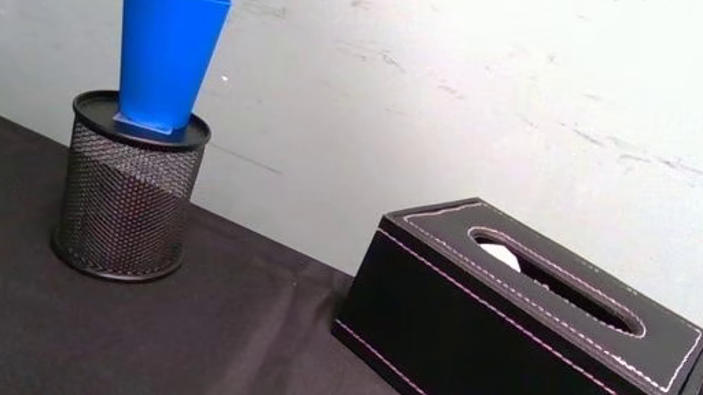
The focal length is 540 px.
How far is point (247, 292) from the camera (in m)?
0.379
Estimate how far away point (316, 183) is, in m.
0.699
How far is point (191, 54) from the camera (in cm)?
30.9
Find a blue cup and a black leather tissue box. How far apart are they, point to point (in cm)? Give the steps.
Blue cup: at (168, 50), depth ~ 30.3 cm
Black leather tissue box: at (534, 312), depth ~ 27.6 cm
Gap across the image ~ 24.1 cm
Depth gap = 30.3 - 27.6 = 2.7 cm
Straight-line distance = sqrt(gap across the image**2 + depth gap**2) = sqrt(24.1**2 + 2.7**2) = 24.3 cm
